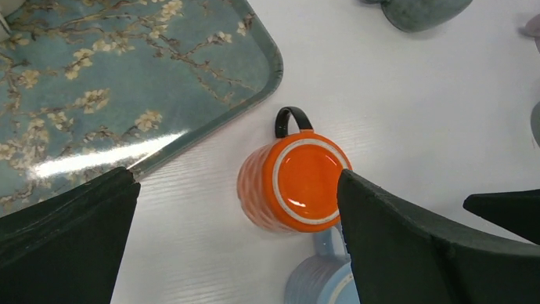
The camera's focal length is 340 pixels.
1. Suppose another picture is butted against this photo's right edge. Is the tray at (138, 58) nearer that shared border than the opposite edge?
No
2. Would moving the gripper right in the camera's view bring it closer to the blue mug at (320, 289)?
Yes
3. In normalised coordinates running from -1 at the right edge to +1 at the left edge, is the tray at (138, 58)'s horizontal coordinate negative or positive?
Positive
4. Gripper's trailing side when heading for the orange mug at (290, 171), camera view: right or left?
Left
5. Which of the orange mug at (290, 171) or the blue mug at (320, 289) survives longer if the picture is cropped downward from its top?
The blue mug
